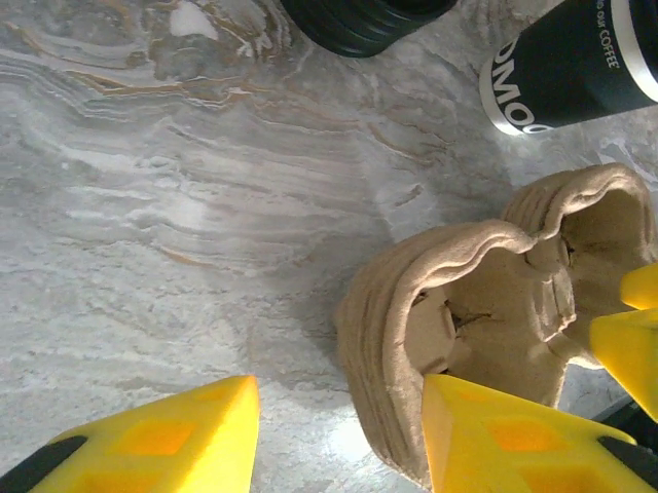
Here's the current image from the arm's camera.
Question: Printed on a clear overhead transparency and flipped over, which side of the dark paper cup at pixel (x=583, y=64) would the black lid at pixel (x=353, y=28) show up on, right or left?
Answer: right

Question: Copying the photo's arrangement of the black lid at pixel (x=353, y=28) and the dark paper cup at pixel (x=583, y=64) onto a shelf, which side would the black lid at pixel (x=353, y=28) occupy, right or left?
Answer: left

